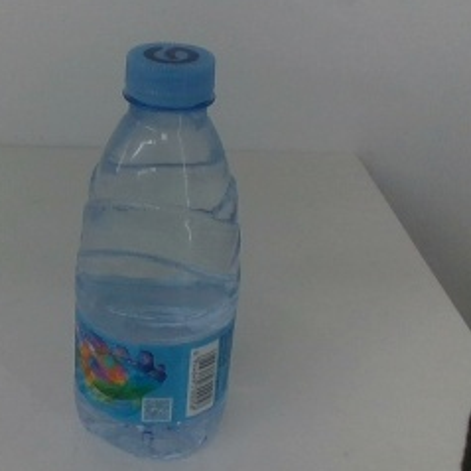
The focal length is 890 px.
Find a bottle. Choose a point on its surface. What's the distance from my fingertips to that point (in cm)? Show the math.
Where the fingertips would meet: at (186, 463), depth ≈ 11.9 cm
Bottle: at (158, 249), depth ≈ 32.7 cm
Forward = object depth − fingertip depth = 32.7 − 11.9 = 20.8 cm
Right of the fingertips ≈ 0.3 cm
Down from the fingertips ≈ -2.3 cm
Total distance = √(forward² + right² + down²) = √(20.8² + 0.3² + (-2.3)²) = 20.9 cm
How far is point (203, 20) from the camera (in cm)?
59.8
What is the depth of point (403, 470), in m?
0.371
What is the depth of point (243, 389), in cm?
41.3
